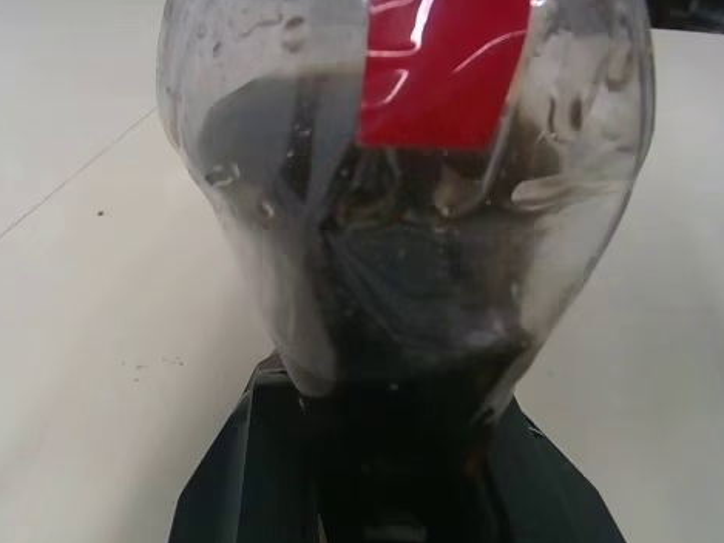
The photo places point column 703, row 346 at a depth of 23.1 centimetres.
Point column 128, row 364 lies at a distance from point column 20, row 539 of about 6.5 centimetres.
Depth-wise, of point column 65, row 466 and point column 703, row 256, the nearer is point column 65, row 466.
